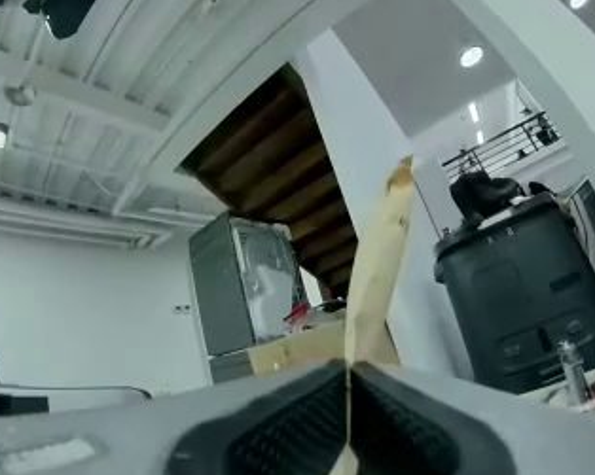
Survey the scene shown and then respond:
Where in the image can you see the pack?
[376, 254]

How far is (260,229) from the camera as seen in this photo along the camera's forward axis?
196.9 centimetres

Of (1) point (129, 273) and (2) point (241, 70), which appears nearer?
(2) point (241, 70)

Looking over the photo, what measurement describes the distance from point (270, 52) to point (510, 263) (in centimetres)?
164.3

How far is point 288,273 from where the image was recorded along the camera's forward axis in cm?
196.5

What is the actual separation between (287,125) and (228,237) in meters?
1.006

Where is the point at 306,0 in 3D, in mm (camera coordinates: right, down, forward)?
(5, -1249, 1251)

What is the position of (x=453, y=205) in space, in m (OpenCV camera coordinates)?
(1.283, -0.260, 2.135)

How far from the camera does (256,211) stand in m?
2.753

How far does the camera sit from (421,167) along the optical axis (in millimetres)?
2322

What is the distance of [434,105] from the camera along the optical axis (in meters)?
6.096

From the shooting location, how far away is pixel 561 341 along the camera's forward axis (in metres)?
0.706

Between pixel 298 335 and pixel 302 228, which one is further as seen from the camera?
pixel 302 228

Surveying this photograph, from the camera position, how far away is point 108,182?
2545 millimetres

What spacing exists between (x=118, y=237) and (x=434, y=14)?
620.1 cm

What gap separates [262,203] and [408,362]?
78.17 inches

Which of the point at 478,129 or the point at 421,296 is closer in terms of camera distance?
the point at 421,296

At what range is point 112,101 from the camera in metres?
1.751
